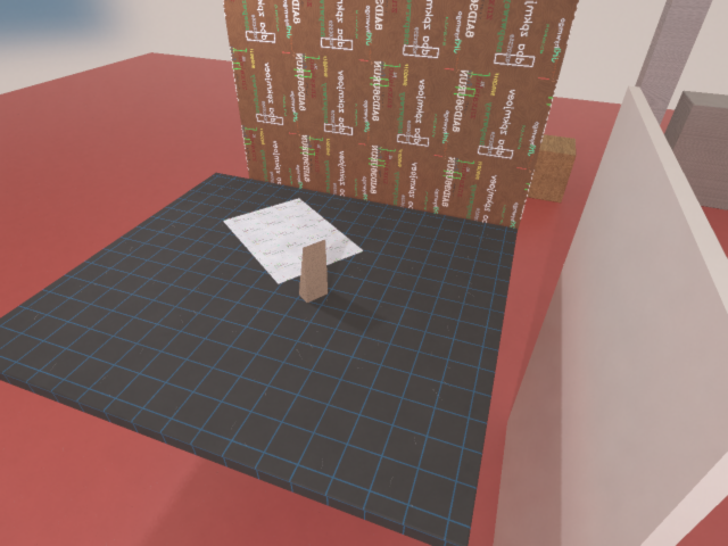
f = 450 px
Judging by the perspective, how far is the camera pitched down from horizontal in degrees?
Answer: 37
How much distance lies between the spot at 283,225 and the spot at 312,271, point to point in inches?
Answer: 12
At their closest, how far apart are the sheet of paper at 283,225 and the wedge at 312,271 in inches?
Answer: 2
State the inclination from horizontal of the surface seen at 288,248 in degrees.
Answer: 0
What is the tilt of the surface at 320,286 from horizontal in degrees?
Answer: 90
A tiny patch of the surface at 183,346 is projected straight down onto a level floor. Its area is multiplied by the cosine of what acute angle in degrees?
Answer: 0
